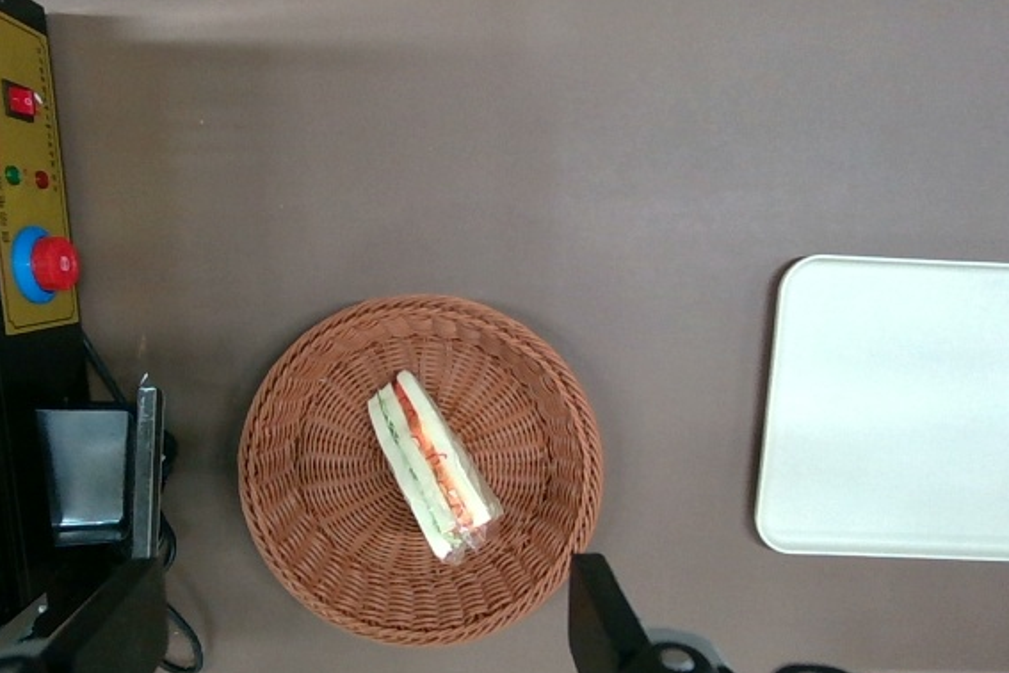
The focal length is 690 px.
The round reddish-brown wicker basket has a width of 291mm.
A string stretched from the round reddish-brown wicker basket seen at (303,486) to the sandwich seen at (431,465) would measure 147mm.
